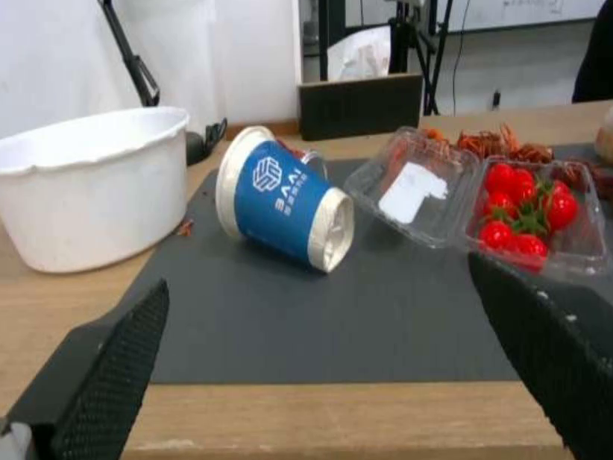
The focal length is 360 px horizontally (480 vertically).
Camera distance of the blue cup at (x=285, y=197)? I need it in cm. 31.9 centimetres
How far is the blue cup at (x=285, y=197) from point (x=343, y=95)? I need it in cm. 40.7 centimetres
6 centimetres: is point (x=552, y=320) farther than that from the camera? yes
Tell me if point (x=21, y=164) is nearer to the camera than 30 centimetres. no
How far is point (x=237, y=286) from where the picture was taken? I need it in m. 0.323 metres
